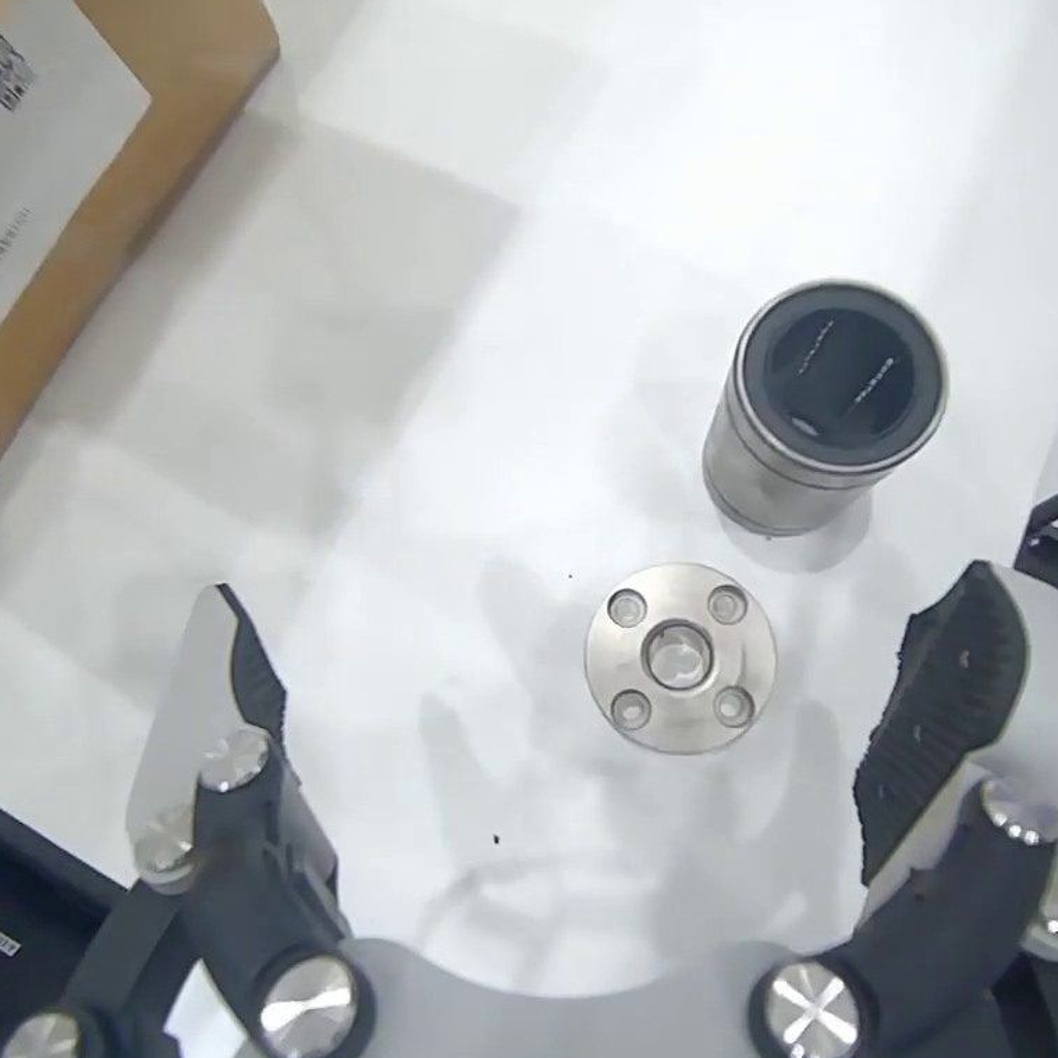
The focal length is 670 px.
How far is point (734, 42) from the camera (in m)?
0.252
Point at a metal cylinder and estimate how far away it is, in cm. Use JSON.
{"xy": [830, 403], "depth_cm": 18.5}
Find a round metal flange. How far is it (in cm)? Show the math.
Pixel: (682, 656)
Opposite edges: (586, 658), (776, 658)
Span in pixels = 776 - 586 = 190 px
Real span ~ 6.0 cm
Depth = focal length * real span / span in pixels = 670 * 6.0 / 190 = 21.2 cm
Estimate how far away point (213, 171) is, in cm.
26.1
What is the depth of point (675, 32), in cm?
25.5
